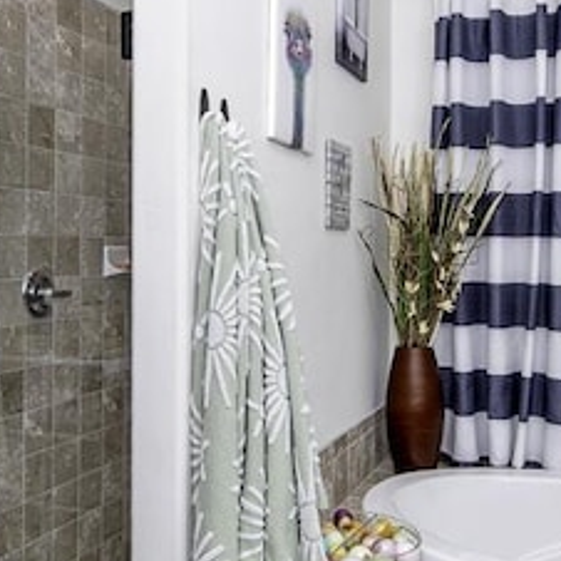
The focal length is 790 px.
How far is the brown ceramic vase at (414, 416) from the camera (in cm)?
232.8
